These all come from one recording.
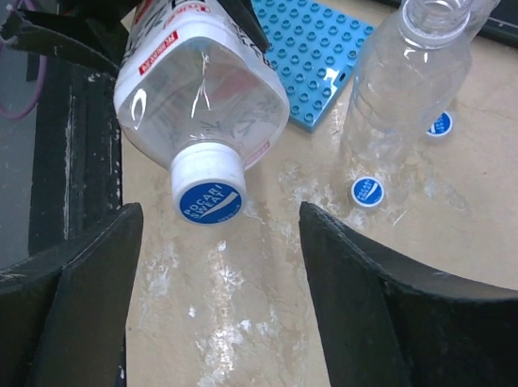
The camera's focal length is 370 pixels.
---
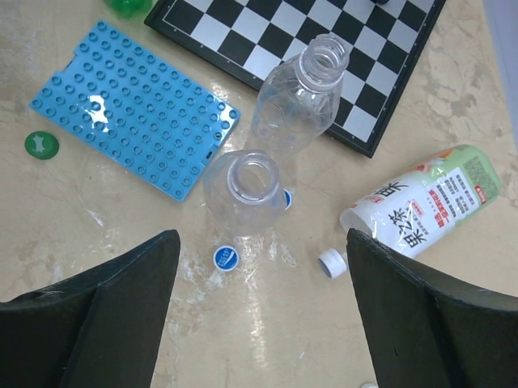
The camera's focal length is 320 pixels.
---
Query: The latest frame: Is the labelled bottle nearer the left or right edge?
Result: right
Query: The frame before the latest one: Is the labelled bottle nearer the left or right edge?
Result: right
